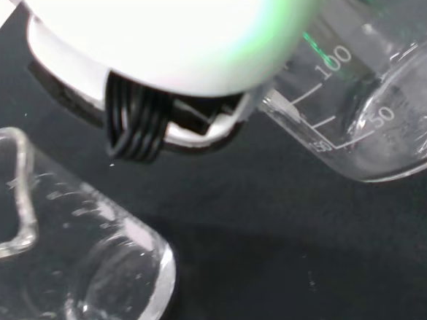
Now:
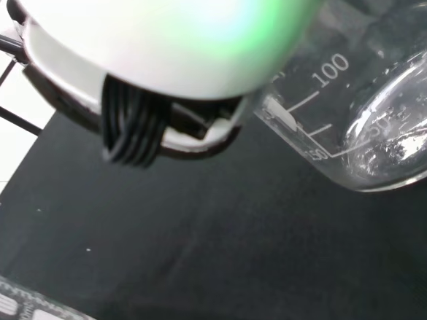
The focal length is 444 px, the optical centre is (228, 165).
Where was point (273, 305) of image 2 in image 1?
[339, 235]
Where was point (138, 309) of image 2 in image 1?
[191, 225]
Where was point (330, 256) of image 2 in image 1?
[392, 204]
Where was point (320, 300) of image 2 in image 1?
[385, 236]
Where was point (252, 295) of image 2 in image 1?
[317, 226]
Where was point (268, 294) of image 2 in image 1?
[334, 226]
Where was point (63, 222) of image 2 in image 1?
[70, 134]
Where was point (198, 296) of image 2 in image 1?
[260, 221]
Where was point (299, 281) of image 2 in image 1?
[364, 220]
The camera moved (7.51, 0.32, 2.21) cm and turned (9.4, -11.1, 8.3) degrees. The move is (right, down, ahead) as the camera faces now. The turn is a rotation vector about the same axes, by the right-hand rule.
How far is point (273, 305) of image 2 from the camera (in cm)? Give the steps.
In image 1: (339, 235)
Lens distortion: small
With the camera's turn undone = (339, 235) rotated by (-9.4, 11.1, -8.3) degrees = (459, 295)
Parallax in x = 459 - 273 = 186 px
Pixels from centre = 459 - 228 = 231 px
Depth = (focal length * move right - pixels from centre * move ahead) / parallax = (444 * 7.51 - 231 * 2.21) / 186 = (3334.44 - 510.51) / 186 = 2823.93 / 186 = 15.2 cm
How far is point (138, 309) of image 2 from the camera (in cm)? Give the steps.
In image 1: (191, 225)
Lens distortion: small
With the camera's turn undone = (191, 225) rotated by (-9.4, 11.1, -8.3) degrees = (292, 301)
Parallax in x = 292 - 138 = 154 px
Pixels from centre = 292 - 228 = 64 px
Depth = (focal length * move right - pixels from centre * move ahead) / parallax = (444 * 7.51 - 64 * 2.21) / 154 = (3334.44 - 141.44) / 154 = 3193 / 154 = 20.7 cm
